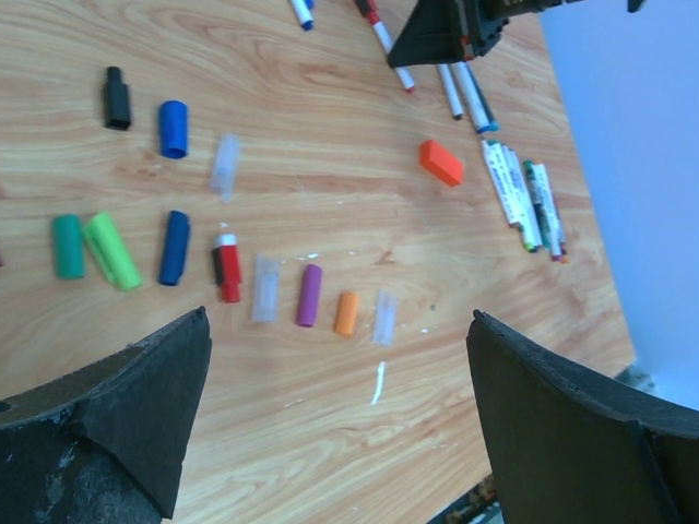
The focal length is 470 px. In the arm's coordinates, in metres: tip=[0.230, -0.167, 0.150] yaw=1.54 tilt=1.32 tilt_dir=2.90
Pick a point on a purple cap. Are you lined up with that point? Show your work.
Purple cap: pixel (307, 306)
Where the gripper would land if lowered vertically: (167, 367)
Gap right in the picture ≈ 0.084 m
Gap up in the picture ≈ 0.048 m
Picture right, in the arm's axes = (cos(yaw), sin(yaw)) = (cos(1.54), sin(1.54)) = (0.031, 1.000)
Picture up, in the arm's axes = (-sin(yaw), cos(yaw)) = (-1.000, 0.031)
Move = gap right × picture right + gap up × picture up = 0.084 × (0.031, 1.000) + 0.048 × (-1.000, 0.031) = (-0.045, 0.085) m
Target = tip + move = (0.230, -0.167) + (-0.045, 0.085) = (0.185, -0.082) m
Length of the move = √((-0.045)² + 0.085²) = 0.096 m
Lined up (within 0.02 m)? 0.096 ≥ 0.02, so no
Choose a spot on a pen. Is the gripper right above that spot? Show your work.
Pen: pixel (384, 43)
Where the gripper would land if lowered vertically: (167, 367)
Gap right in the picture ≈ 0.159 m
Gap up in the picture ≈ 0.322 m
Picture right, in the arm's axes = (cos(yaw), sin(yaw)) = (cos(1.54), sin(1.54)) = (0.031, 1.000)
Picture up, in the arm's axes = (-sin(yaw), cos(yaw)) = (-1.000, 0.031)
Move = gap right × picture right + gap up × picture up = 0.159 × (0.031, 1.000) + 0.322 × (-1.000, 0.031) = (-0.317, 0.169) m
Target = tip + move = (0.230, -0.167) + (-0.317, 0.169) = (-0.087, 0.002) m
Length of the move = √((-0.317)² + 0.169²) = 0.359 m
Lined up (within 0.02 m)? 0.359 ≥ 0.02, so no
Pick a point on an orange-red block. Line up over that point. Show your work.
Orange-red block: pixel (439, 163)
Where the gripper would land if lowered vertically: (167, 367)
Gap right in the picture ≈ 0.225 m
Gap up in the picture ≈ 0.214 m
Picture right, in the arm's axes = (cos(yaw), sin(yaw)) = (cos(1.54), sin(1.54)) = (0.031, 1.000)
Picture up, in the arm's axes = (-sin(yaw), cos(yaw)) = (-1.000, 0.031)
Move = gap right × picture right + gap up × picture up = 0.225 × (0.031, 1.000) + 0.214 × (-1.000, 0.031) = (-0.207, 0.232) m
Target = tip + move = (0.230, -0.167) + (-0.207, 0.232) = (0.023, 0.065) m
Length of the move = √((-0.207)² + 0.232²) = 0.311 m
Lined up before the move (within 0.02 m)? 0.311 ≥ 0.02, so no
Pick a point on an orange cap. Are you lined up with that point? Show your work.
Orange cap: pixel (350, 300)
Where the gripper would land if lowered vertically: (167, 367)
Gap right in the picture ≈ 0.121 m
Gap up in the picture ≈ 0.059 m
Picture right, in the arm's axes = (cos(yaw), sin(yaw)) = (cos(1.54), sin(1.54)) = (0.031, 1.000)
Picture up, in the arm's axes = (-sin(yaw), cos(yaw)) = (-1.000, 0.031)
Move = gap right × picture right + gap up × picture up = 0.121 × (0.031, 1.000) + 0.059 × (-1.000, 0.031) = (-0.055, 0.123) m
Target = tip + move = (0.230, -0.167) + (-0.055, 0.123) = (0.175, -0.044) m
Length of the move = √((-0.055)² + 0.123²) = 0.135 m
Lined up (within 0.02 m)? 0.135 ≥ 0.02, so no
